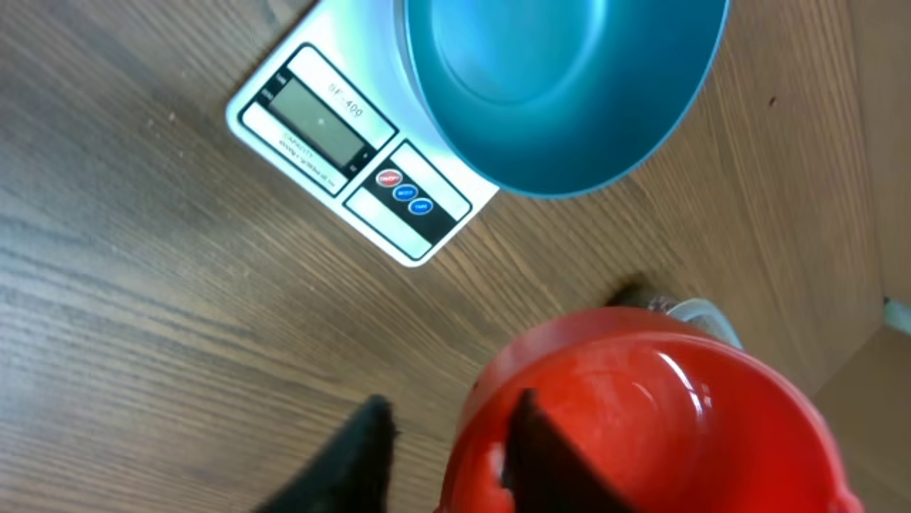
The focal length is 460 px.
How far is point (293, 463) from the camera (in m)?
0.363
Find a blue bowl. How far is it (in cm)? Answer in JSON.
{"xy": [561, 80], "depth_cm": 27.6}
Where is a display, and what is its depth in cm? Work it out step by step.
Location: (299, 107)
Edges: (280, 92), (353, 156)
Size in pixels = √((353 − 280)² + (156 − 92)²) = 97 px
Physical size ≈ 5.0 cm
Distance = focal length × physical size / size in pixels = 460 × 5.0 / 97 = 23.7 cm
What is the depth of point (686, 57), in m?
0.240
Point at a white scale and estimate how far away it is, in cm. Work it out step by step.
Location: (328, 113)
Edges: (285, 38), (477, 212)
Size in pixels = √((477 − 285)² + (212 − 38)²) = 259 px
Physical size ≈ 15.1 cm
Distance = focal length × physical size / size in pixels = 460 × 15.1 / 259 = 26.8 cm
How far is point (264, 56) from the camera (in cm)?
24.3
